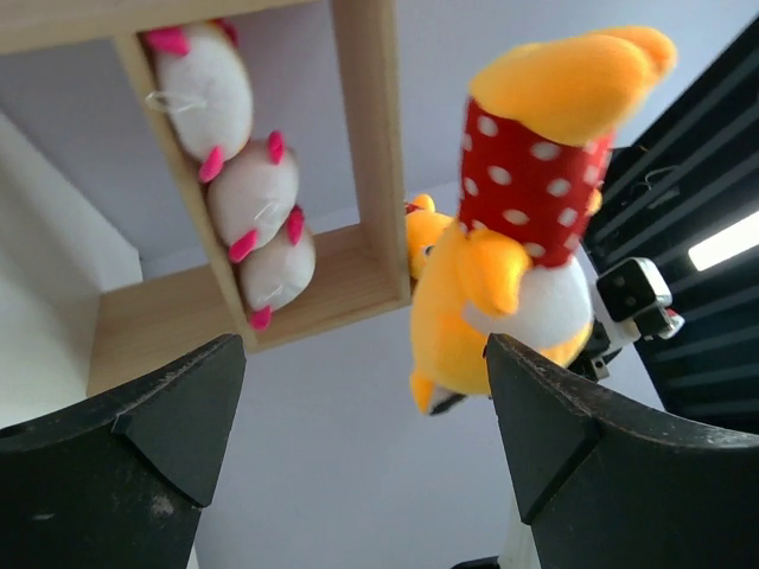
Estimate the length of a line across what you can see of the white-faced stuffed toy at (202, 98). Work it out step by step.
True span ~ 7.2 cm
Endpoints: (168, 110), (249, 83)
Apparent span = sqrt((249 - 168)**2 + (110 - 83)**2) = 85 px
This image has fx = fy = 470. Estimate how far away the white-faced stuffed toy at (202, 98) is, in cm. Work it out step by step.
Depth = focal length * true span / apparent span = 470 * 7.2 / 85 = 39.8 cm
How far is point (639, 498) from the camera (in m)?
0.062
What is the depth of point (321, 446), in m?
0.889
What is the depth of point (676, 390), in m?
2.583
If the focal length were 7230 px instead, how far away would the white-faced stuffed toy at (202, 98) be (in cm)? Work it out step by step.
Depth = focal length * true span / apparent span = 7230 * 7.2 / 85 = 612.4 cm
